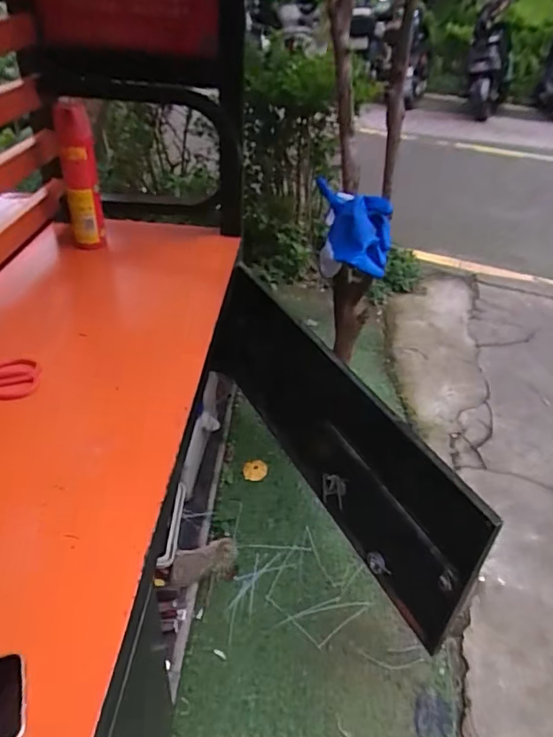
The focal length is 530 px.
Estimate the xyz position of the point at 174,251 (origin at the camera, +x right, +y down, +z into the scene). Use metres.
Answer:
(-0.239, -0.274, 1.239)

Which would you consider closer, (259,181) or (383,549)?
(383,549)

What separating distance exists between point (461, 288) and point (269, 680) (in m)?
1.859

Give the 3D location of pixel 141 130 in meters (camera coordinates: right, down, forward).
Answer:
(-0.558, -0.982, 2.190)

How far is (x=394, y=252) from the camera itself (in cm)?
231.1

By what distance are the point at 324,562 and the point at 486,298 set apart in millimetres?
1603

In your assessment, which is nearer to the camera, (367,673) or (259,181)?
(367,673)

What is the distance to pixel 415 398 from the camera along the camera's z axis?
1.598 metres

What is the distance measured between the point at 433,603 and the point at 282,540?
13.68 inches

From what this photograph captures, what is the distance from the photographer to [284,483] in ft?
4.038

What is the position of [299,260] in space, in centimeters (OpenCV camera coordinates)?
(9.2, -42.3, 208.4)

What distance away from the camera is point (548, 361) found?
6.320ft

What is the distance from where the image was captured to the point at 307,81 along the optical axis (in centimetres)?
173.5

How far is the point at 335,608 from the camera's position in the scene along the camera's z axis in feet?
3.369

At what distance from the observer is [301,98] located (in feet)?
6.051

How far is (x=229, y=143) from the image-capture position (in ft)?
3.937

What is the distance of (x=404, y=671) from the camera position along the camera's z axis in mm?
941

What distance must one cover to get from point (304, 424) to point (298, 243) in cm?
103.3

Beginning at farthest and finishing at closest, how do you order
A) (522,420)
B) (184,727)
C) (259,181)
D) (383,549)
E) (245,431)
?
1. (259,181)
2. (522,420)
3. (245,431)
4. (383,549)
5. (184,727)

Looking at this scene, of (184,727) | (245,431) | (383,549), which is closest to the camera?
(184,727)

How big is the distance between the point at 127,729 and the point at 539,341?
1859 mm

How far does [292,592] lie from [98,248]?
809 millimetres

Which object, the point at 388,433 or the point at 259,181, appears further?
the point at 259,181
